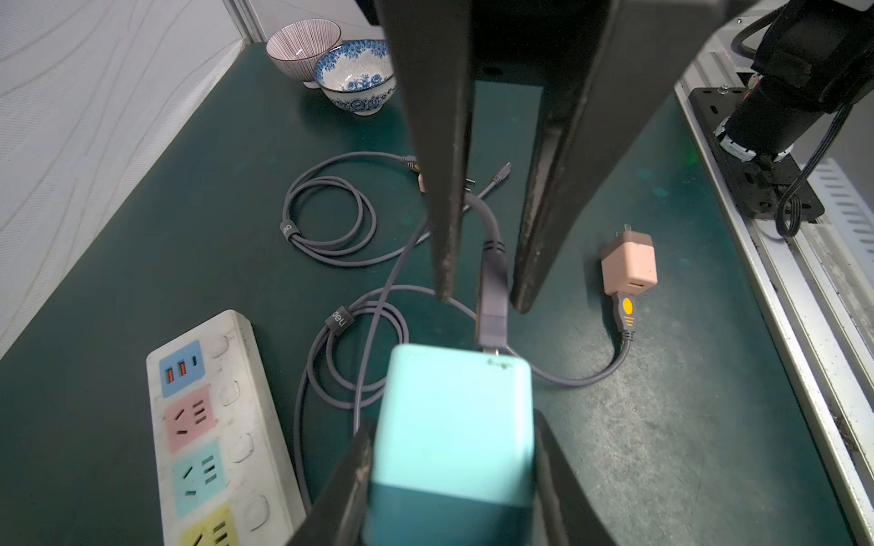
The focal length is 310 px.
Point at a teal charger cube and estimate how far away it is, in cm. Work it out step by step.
Pixel: (453, 444)
Endpoints: (374, 443), (533, 457)
Apparent size = sqrt((533 - 374)**2 + (457 - 443)**2) = 160 px
Physical size ~ 4.1 cm
Depth = focal length * physical size / apparent size = 310 * 4.1 / 160 = 7.9 cm
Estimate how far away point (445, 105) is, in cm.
6.3
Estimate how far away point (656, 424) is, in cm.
23.5
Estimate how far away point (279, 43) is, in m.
0.475
